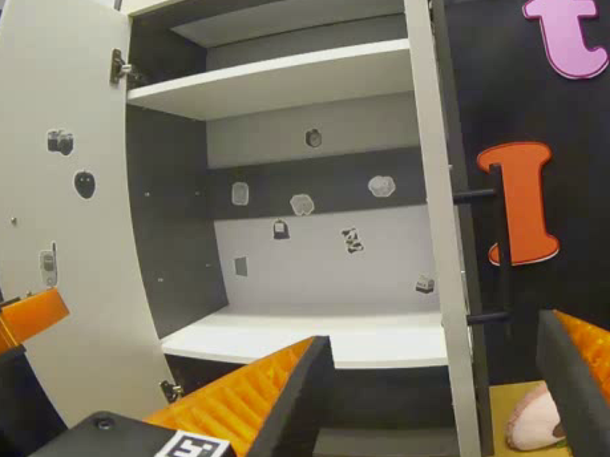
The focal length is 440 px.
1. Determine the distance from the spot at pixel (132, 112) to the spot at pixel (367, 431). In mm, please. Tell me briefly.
Best guess: 727 millimetres.
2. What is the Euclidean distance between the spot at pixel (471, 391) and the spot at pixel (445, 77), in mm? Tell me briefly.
That's roughly 387 millimetres.
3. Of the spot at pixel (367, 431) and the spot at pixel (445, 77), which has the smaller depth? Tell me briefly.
That would be the spot at pixel (445, 77).
